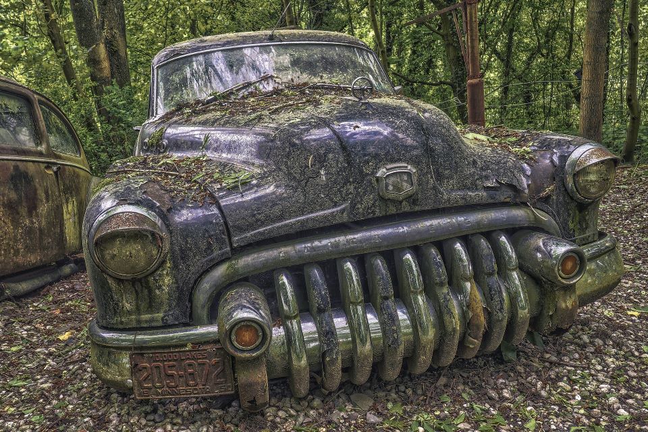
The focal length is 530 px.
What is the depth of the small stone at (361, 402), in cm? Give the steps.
Edges: (349, 396), (372, 405)
True size ≈ 11.4 cm
Apparent size = √((372 - 349)² + (405 - 396)²) = 25 px
Distance from the camera = focal length · true size / apparent size = 530 · 11.4 / 25 = 241.7 cm
